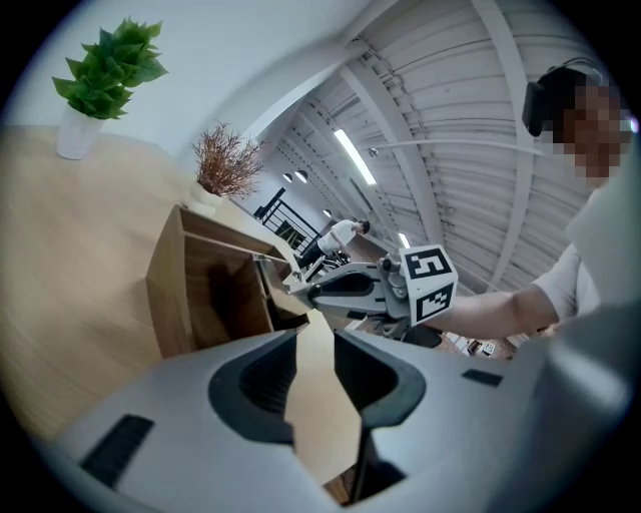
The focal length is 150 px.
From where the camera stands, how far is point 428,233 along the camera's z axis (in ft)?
9.433

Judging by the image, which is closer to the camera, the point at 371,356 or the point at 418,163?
the point at 371,356

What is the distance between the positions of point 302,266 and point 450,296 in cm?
226.4

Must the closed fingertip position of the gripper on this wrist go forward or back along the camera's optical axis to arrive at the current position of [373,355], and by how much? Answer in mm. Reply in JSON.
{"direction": "back", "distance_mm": 41}

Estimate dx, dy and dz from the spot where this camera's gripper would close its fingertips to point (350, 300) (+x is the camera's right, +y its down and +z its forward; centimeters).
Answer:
(3.4, 0.6, 8.7)

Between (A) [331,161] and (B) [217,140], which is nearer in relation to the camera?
(B) [217,140]

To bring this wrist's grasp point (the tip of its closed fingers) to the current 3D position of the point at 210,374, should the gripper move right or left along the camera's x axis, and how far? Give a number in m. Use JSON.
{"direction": "left", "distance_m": 0.057}

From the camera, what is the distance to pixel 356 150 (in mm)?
2210

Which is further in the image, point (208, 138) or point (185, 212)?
point (208, 138)

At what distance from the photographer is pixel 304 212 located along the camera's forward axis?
467.2 centimetres

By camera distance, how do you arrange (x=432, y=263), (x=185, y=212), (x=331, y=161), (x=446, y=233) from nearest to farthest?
(x=185, y=212) < (x=432, y=263) < (x=446, y=233) < (x=331, y=161)

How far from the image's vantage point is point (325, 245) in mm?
2216

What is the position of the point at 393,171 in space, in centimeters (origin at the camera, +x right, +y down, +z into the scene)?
(156.2, -178.4, 277.2)

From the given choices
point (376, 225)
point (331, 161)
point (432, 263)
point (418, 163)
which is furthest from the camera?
point (376, 225)

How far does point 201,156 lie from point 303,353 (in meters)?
0.545

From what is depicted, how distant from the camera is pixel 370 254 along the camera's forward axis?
4.860 meters

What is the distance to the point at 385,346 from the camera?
0.250ft

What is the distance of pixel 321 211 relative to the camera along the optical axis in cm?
481.5

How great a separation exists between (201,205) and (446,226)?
3.976 meters

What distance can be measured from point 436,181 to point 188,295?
319.2 centimetres

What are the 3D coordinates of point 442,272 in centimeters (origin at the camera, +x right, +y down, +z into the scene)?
(14.8, 1.9, 15.2)

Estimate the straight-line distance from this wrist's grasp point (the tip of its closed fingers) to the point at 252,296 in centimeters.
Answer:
11.2

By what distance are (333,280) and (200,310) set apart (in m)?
0.199

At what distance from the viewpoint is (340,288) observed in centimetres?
23.9

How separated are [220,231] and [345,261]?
2024 mm

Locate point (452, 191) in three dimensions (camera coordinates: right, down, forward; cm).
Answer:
(222.3, -107.6, 193.7)

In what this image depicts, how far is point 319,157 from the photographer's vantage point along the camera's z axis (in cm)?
416.1
